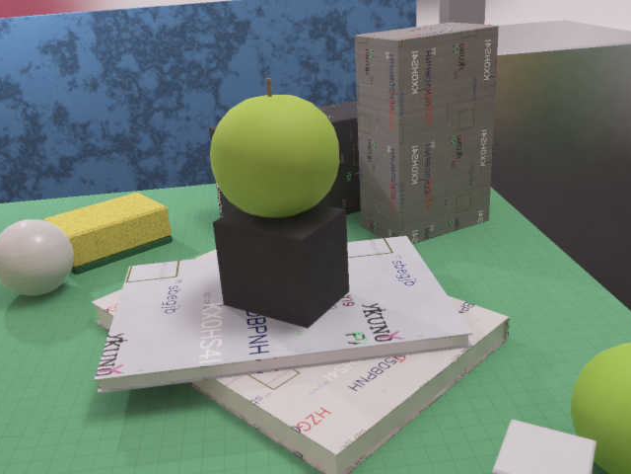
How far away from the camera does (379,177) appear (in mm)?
532

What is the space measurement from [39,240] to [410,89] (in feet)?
0.973

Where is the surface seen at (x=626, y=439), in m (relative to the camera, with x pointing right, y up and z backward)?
(0.126, -0.082, -0.263)

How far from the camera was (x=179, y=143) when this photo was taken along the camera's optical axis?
3.132 ft

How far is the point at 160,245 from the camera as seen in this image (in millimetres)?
565

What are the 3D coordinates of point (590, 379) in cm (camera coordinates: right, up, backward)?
(12.0, -6.2, -28.3)

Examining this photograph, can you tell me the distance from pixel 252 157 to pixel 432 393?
0.160m

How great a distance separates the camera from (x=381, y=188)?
21.00 inches

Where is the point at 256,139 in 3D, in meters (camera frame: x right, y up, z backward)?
(-0.031, 0.052, -0.342)

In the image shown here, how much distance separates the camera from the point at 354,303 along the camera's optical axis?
39.9 centimetres

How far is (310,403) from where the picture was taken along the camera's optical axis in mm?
327

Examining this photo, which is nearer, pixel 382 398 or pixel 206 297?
pixel 382 398

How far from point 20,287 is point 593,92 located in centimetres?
129.7

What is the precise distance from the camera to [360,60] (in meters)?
0.514

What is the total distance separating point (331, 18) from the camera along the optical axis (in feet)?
2.982

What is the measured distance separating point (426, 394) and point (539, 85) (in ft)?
3.939

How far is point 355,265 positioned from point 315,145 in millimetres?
125

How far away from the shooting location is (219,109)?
941 mm

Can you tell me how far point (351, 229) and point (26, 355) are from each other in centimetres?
28.6
